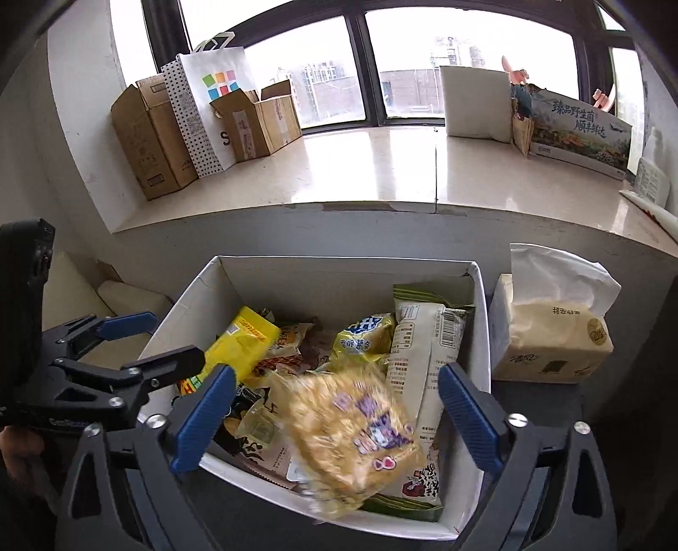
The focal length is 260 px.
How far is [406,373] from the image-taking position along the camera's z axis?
0.187 metres

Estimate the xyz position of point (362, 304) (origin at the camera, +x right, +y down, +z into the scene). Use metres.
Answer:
(0.029, 0.012, 0.271)

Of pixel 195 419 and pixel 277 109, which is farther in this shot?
pixel 277 109

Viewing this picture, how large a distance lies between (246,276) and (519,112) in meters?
0.585

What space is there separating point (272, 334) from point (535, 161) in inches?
21.26

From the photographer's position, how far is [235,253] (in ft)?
1.454

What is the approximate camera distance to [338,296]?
0.274 m

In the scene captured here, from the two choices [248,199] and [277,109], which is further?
[277,109]

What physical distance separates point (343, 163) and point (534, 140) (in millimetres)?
409

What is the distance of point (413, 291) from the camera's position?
230 mm

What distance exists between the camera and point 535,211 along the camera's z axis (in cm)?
22.5

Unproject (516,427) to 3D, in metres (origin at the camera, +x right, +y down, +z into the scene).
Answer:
(0.056, 0.041, 0.057)

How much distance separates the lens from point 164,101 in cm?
45.9

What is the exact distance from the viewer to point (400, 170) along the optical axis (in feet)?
1.167

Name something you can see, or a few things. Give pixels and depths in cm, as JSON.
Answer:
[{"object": "beige soft tissue pack", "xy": [551, 339], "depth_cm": 17.2}]

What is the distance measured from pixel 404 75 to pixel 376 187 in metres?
0.570

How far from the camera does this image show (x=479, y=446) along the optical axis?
0.064 metres

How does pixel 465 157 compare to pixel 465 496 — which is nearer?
pixel 465 496
